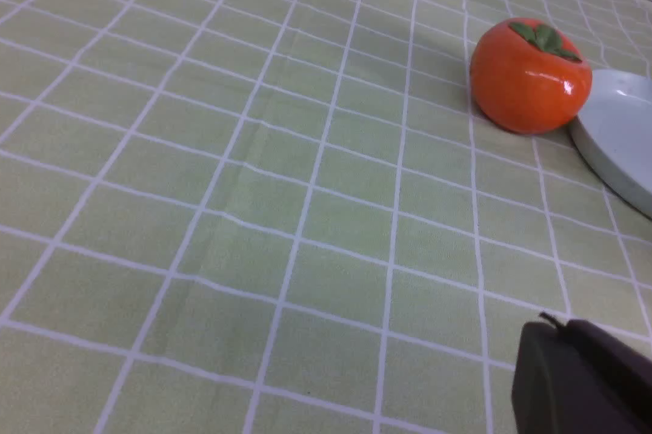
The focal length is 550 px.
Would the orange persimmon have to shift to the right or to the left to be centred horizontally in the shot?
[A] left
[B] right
[A] left
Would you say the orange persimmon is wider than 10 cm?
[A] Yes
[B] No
[B] No
